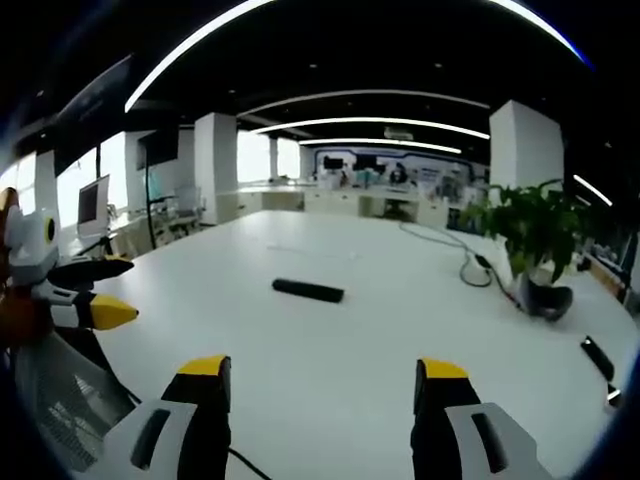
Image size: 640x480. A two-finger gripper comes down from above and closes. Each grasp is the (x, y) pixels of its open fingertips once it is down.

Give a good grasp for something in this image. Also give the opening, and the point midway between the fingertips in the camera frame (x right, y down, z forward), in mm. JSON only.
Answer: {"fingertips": [[300, 301], [316, 283]], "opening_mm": 75, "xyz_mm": [-26, 69, 427]}

